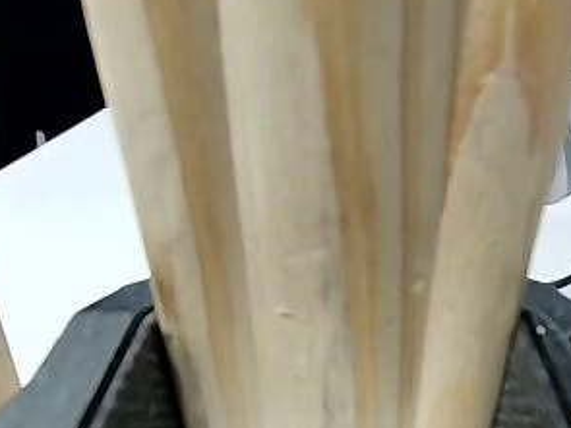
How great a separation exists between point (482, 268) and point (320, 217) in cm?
2.0

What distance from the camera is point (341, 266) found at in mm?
64

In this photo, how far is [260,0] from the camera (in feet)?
0.19

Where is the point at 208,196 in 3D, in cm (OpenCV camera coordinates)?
(-0.8, -0.2, 6.4)

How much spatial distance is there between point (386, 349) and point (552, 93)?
34mm

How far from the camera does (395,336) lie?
6.7 centimetres

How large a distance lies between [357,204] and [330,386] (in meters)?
0.02

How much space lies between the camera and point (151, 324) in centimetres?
7.1

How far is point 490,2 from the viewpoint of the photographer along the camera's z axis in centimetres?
5.7

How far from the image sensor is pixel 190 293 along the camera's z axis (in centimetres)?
6.9

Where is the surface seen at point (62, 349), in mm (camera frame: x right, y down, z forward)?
(-25, 16, 69)

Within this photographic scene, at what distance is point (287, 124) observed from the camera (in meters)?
0.06

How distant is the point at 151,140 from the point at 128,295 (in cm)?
2.2

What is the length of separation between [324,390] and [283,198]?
2.5 centimetres

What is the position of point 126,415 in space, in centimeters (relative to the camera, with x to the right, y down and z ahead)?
(-1.7, 2.2, 6.3)

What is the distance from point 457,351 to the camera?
0.223 feet

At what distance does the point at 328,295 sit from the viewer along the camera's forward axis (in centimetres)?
6.6

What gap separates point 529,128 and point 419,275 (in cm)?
2.0
